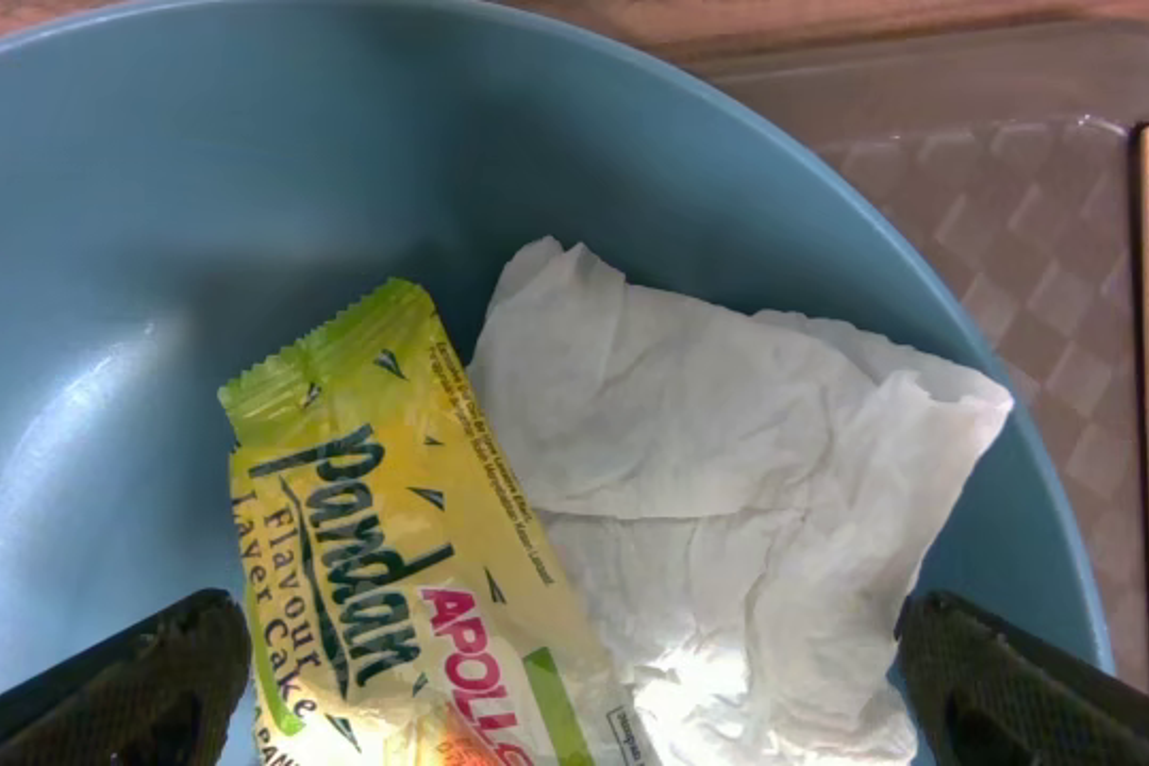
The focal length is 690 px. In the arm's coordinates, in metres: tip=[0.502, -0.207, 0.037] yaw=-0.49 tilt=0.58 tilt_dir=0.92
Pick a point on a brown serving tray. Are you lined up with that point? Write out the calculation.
Brown serving tray: at (971, 124)
Spot straight below the gripper: (559, 617)
Error right in the picture ≈ 0.091 m
Error up in the picture ≈ 0.096 m
Picture right, in the arm's axes = (cos(yaw), sin(yaw)) = (cos(-0.49), sin(-0.49)) = (0.882, -0.471)
Picture up, in the arm's axes = (-sin(yaw), cos(yaw)) = (0.471, 0.882)
Move = error right · picture right + error up · picture up = 0.091 · (0.882, -0.471) + 0.096 · (0.471, 0.882) = (0.125, 0.042) m
Target = tip + move = (0.502, -0.207) + (0.125, 0.042) = (0.627, -0.165) m
Distance to move = √(0.125² + 0.042²) = 0.132 m
Lined up (within 0.02 m)? 0.132 ≥ 0.02, so no
